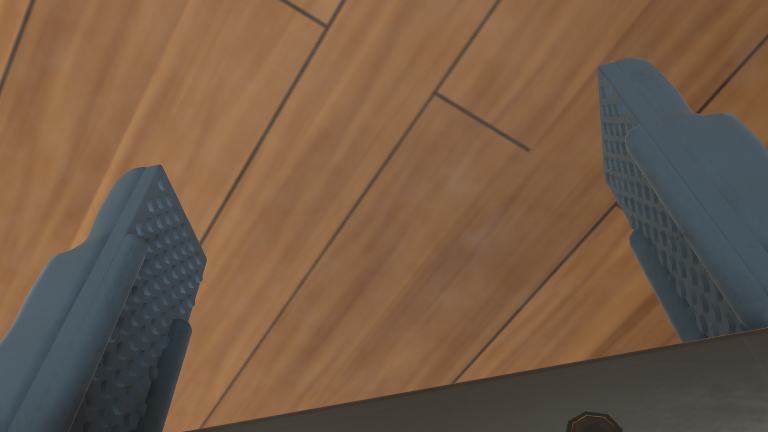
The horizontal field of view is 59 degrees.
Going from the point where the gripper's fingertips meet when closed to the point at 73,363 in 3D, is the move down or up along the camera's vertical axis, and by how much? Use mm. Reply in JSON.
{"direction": "down", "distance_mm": 32}

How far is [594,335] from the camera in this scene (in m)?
0.978

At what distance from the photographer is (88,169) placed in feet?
2.717

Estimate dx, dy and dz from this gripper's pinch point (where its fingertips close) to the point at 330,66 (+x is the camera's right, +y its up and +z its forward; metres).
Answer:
(-0.061, 0.158, 0.618)

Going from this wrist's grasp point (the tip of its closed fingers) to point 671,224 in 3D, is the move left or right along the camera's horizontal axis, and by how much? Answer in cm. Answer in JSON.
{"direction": "right", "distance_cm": 4.6}

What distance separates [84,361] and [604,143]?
4.22 inches

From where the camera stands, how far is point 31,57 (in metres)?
0.758

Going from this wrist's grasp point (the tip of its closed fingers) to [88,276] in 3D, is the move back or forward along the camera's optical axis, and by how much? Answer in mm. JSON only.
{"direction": "back", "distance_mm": 34}

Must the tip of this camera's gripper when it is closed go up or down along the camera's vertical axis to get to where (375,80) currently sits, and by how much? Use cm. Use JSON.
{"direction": "up", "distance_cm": 14.4}

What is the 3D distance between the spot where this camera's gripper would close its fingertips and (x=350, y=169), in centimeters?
68.6

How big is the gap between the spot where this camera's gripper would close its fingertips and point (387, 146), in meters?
0.673

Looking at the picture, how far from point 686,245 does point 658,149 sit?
0.016 m

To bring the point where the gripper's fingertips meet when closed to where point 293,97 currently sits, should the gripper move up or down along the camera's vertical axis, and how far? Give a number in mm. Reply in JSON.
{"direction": "up", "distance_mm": 126}

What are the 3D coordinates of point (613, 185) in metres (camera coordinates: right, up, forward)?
(0.049, 0.006, 0.145)

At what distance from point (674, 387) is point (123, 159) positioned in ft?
2.747

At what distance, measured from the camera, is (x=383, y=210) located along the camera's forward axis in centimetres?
86.6

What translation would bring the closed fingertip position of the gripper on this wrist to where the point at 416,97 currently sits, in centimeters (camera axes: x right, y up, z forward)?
(3.7, 12.7, 63.8)

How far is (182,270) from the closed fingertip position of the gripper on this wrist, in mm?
50

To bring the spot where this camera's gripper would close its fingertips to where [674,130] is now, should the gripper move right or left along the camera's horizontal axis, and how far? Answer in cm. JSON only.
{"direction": "right", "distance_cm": 4.7}

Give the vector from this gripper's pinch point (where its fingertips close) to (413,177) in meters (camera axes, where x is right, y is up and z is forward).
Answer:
(0.036, 0.037, 0.690)
